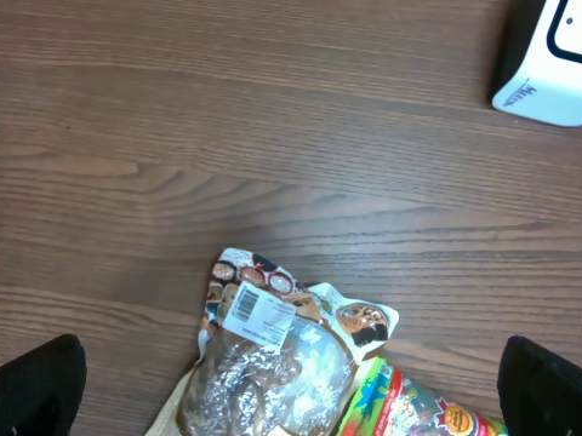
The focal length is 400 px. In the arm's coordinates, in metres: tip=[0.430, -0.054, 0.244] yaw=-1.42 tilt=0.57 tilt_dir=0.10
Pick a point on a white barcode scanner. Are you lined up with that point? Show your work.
White barcode scanner: at (580, 41)
Going straight down, the gripper lands at: (276, 292)
Gap right in the picture ≈ 0.227 m
Gap up in the picture ≈ 0.193 m
Picture right, in the arm's axes = (cos(yaw), sin(yaw)) = (cos(-1.42), sin(-1.42)) = (0.150, -0.989)
Picture up, in the arm's axes = (-sin(yaw), cos(yaw)) = (0.989, 0.150)
Move = gap right × picture right + gap up × picture up = 0.227 × (0.150, -0.989) + 0.193 × (0.989, 0.150) = (0.225, -0.196) m
Target = tip + move = (0.430, -0.054) + (0.225, -0.196) = (0.655, -0.250) m
Distance to move = √(0.225² + (-0.196)²) = 0.298 m
Lined up (within 0.02 m)? 0.298 ≥ 0.02, so no
